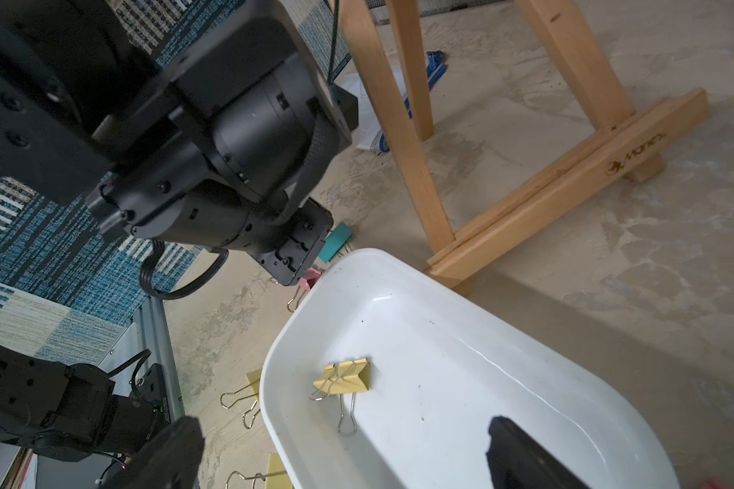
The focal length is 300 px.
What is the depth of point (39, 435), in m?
0.31
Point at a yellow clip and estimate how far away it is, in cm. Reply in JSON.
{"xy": [346, 380], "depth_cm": 27.3}
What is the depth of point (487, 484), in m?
0.20
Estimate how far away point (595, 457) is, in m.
0.18
